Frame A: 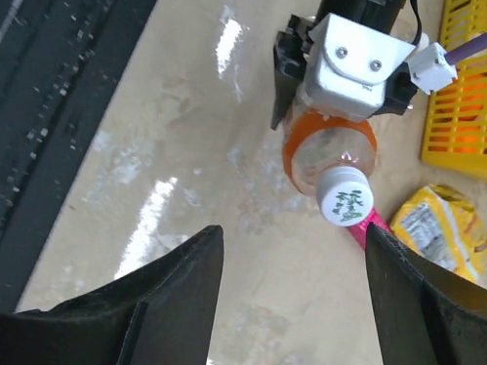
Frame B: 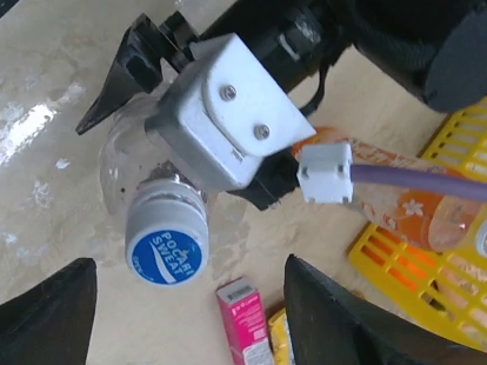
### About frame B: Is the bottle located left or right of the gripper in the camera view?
left

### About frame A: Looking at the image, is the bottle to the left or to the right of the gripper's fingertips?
right

